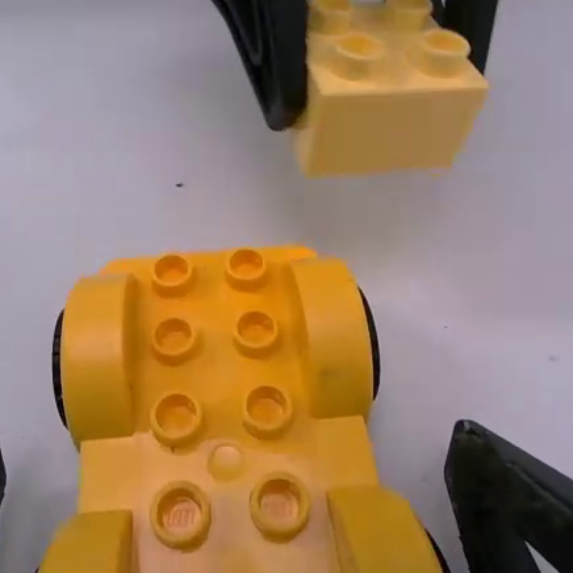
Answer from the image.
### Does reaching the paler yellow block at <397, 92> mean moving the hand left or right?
Right

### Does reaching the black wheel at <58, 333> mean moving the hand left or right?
Left

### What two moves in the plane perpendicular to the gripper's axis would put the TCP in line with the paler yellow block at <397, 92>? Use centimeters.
3.0 cm right; 6.0 cm up

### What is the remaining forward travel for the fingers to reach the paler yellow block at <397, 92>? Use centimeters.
2.5 cm

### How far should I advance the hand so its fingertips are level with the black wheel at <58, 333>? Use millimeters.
13 mm

